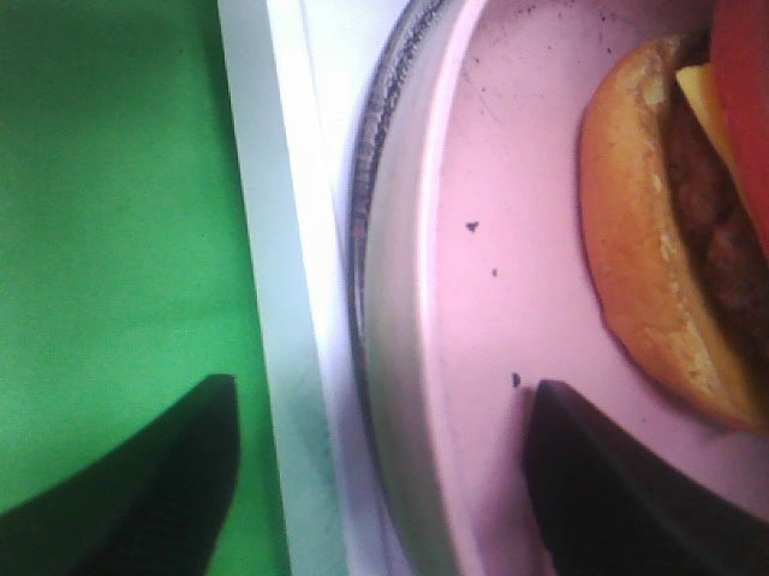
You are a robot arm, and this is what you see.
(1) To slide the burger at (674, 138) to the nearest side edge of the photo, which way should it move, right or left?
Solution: right
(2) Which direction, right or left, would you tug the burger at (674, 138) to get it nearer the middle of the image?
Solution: left
